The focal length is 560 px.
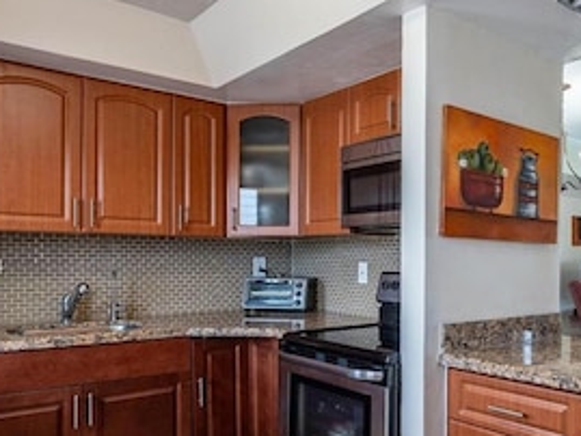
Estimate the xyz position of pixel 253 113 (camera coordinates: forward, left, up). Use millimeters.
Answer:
(3335, 158, 569)

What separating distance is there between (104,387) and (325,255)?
145cm

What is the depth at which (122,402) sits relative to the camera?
8.68 feet

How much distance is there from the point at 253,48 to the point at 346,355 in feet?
4.73

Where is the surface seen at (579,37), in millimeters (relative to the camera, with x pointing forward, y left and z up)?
(2074, -1140, 711)

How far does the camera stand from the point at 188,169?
3.24 meters

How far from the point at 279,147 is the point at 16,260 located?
4.64 ft

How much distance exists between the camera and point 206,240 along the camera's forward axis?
3.60 meters

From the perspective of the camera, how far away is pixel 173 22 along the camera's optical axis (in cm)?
300

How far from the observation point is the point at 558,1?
71.2 inches

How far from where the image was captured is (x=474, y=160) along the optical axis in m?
2.01

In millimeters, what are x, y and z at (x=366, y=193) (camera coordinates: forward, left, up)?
(2487, -354, 104)

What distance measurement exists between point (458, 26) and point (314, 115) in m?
1.20

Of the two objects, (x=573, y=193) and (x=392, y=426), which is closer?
(x=392, y=426)

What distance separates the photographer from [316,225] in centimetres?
304

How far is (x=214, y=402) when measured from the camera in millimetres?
2827

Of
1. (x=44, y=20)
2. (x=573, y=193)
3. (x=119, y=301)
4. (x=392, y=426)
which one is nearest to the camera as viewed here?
(x=392, y=426)

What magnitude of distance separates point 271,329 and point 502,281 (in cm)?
114

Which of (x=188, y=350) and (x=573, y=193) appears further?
(x=573, y=193)

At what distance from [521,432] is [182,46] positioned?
2.39 meters

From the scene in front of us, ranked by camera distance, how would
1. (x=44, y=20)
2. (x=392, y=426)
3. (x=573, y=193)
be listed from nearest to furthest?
(x=392, y=426) < (x=44, y=20) < (x=573, y=193)

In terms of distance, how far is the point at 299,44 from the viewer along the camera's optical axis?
2.40 m
